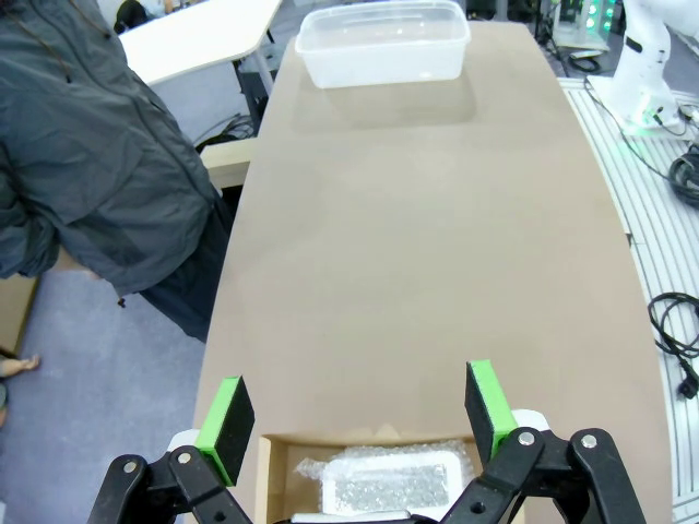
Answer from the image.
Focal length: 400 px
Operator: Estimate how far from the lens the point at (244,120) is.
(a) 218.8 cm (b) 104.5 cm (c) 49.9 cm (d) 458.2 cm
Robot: (a) 218.8 cm
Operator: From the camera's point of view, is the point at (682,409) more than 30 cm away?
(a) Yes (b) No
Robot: (a) Yes
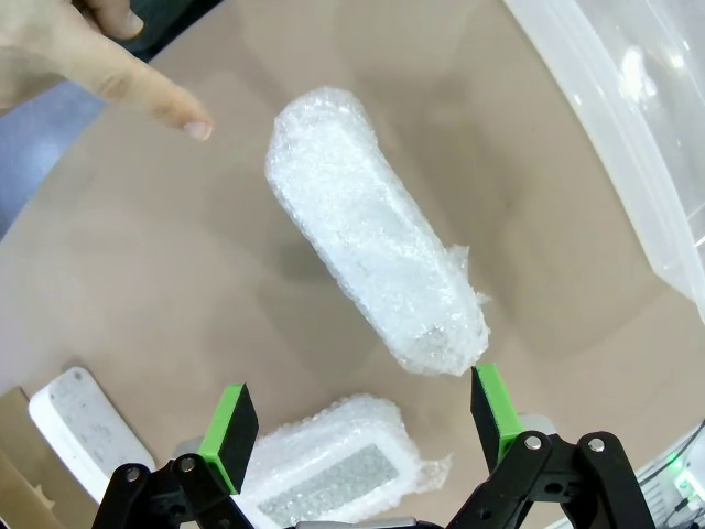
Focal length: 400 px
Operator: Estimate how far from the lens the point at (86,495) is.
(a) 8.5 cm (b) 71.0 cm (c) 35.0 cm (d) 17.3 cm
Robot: (c) 35.0 cm
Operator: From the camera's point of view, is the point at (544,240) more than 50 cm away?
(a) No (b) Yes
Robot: (a) No
